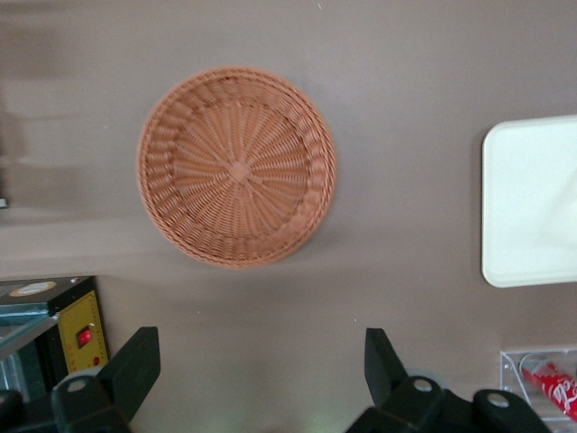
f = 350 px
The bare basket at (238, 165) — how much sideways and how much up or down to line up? Left 6.9 centimeters, up 7.4 centimeters
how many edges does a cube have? 12 edges
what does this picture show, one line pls A wrist-camera view of a grey tabletop with several objects spread around and black gripper jaws at the bottom edge.
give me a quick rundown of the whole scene A grey surface seen from above, with a wicker item near the middle and a white rounded-corner board or tray at the right edge. A black and yellow device with a red switch sits at lower left, and a red can or bottle with white lettering is in a clear holder at lower right. Two black gripper fingers poke in from the bottom.
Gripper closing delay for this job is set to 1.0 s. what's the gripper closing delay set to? 1.0 s
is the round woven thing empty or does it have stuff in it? It's empty.
